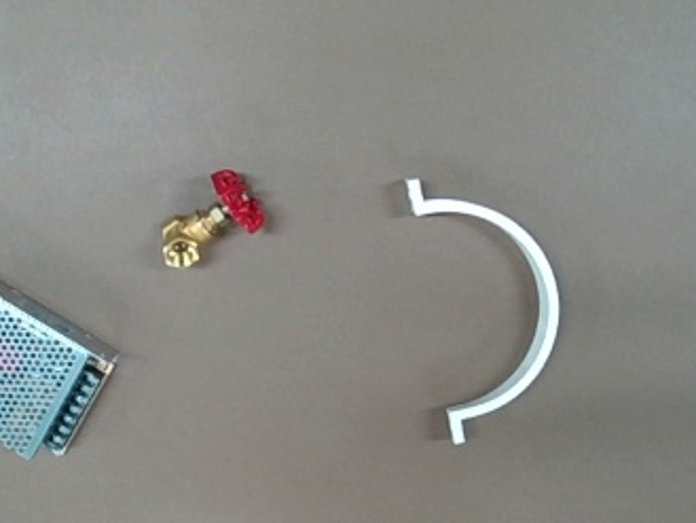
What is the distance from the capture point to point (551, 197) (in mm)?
620

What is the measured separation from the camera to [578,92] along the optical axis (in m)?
0.613

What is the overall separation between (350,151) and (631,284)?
9.12 inches

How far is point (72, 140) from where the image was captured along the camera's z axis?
60.4cm

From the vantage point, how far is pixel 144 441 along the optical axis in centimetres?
62.8

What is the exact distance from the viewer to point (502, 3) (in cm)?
60.5

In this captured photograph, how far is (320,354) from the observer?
2.054 ft

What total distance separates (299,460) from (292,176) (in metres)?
0.219

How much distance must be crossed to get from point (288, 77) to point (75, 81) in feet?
0.516

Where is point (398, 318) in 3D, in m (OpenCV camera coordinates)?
(0.037, 0.044, 0.625)

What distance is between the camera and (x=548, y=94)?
0.613 m

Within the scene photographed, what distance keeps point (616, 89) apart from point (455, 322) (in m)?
0.202

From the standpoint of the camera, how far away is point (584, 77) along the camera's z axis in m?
0.612

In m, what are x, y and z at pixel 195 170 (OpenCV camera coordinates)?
(-0.114, -0.067, 0.609)

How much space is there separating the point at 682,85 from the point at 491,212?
165mm

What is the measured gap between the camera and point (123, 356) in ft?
2.039

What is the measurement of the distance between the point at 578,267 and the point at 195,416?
0.311 metres

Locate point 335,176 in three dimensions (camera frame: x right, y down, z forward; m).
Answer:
(-0.010, -0.061, 0.613)
